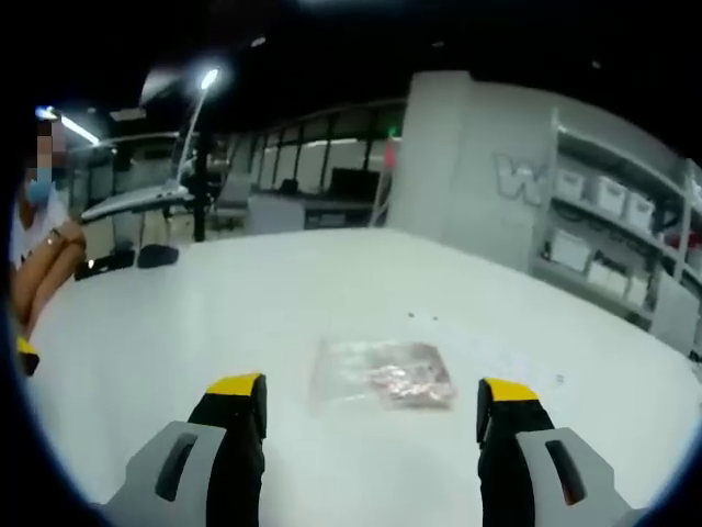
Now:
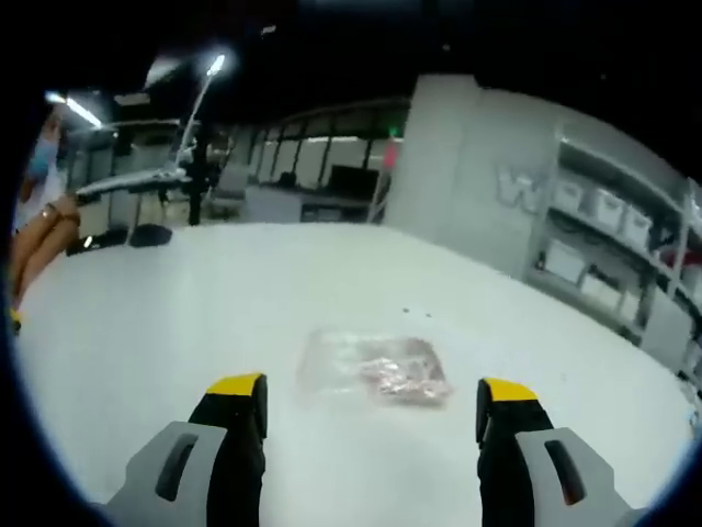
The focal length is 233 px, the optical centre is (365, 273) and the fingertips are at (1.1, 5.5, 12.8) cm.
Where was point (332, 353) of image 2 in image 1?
[339, 362]
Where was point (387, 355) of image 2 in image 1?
[394, 362]
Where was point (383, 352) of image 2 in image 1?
[390, 360]
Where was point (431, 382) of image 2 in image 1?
[437, 385]
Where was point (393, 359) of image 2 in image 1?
[399, 365]
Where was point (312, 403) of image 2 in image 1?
[320, 411]
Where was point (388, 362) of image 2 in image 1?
[395, 369]
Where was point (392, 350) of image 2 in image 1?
[398, 356]
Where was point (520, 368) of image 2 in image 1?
[525, 365]
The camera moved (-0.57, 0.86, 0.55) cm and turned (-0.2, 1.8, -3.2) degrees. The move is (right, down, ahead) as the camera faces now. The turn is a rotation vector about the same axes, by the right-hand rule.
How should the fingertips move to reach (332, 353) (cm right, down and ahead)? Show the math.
Same point in image 1: (339, 362)
Lens distortion: small
With the camera's turn undone = (339, 362) rotated by (0.2, -1.8, 3.2) degrees = (327, 360)
Parallax in y = 360 - 353 = 7 px, too small to triangulate
Estimated depth ≈ 20.8 cm
Right of the camera ≈ -3.1 cm
Down from the camera ≈ 7.5 cm
Offset = (right, down, depth) - fingertips = (-3.1, 7.5, 20.8) - (1.1, 5.5, 12.8) = (-4.2, 2.0, 8.0) cm
Is that point where the fingertips would close? no
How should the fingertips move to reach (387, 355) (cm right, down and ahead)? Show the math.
Same point in image 1: (394, 362)
Lens distortion: small
With the camera's turn undone = (394, 362) rotated by (0.2, -1.8, 3.2) degrees = (382, 362)
Parallax in y = 362 - 355 = 7 px, too small to triangulate
Estimated depth ≈ 20.7 cm
Right of the camera ≈ 2.1 cm
Down from the camera ≈ 7.6 cm
Offset = (right, down, depth) - fingertips = (2.1, 7.6, 20.7) - (1.1, 5.5, 12.8) = (1.0, 2.1, 7.9) cm
Is that point where the fingertips would close? no
